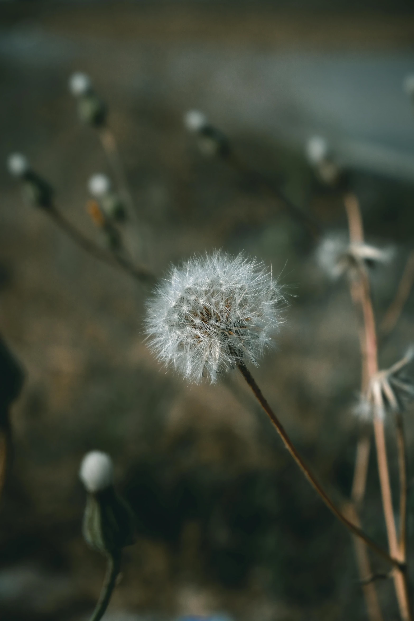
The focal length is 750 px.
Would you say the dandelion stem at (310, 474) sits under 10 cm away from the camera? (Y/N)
N
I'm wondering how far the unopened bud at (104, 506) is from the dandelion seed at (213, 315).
about 4.7 cm
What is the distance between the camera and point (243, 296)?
about 15.5 cm
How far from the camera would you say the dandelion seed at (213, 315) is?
about 15.1 cm
